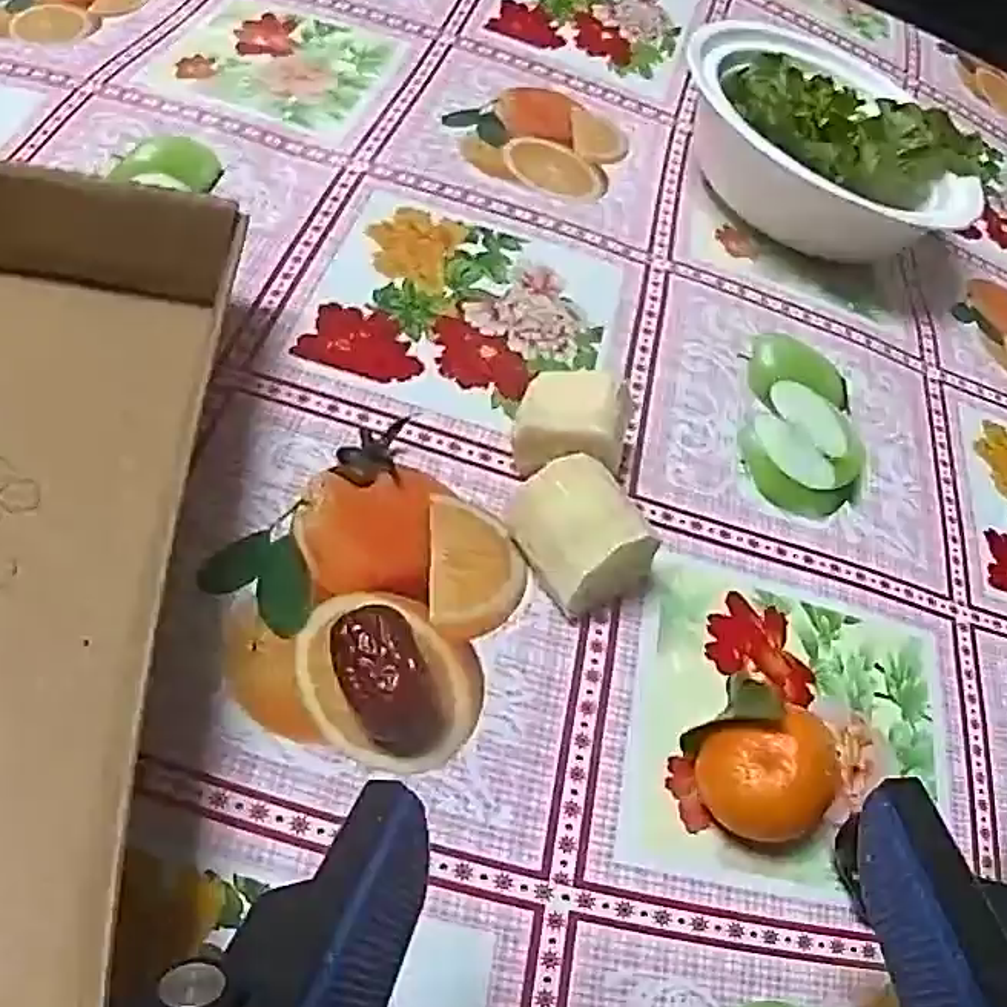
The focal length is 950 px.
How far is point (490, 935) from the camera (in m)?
0.195
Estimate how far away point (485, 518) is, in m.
0.262
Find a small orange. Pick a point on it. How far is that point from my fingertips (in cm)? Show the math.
Where the fingertips would meet: pixel (639, 801), depth: about 13.1 cm
Small orange: pixel (768, 783), depth: about 21.3 cm
Ahead = object depth - fingertip depth = 21.3 - 13.1 = 8.2 cm
Right of the fingertips: about 3.0 cm
Down from the fingertips: about 1.8 cm
Distance = sqrt(ahead^2 + right^2 + down^2) = sqrt(8.2^2 + 3.0^2 + 1.8^2) = 8.9 cm
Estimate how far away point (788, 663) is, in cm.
27.0
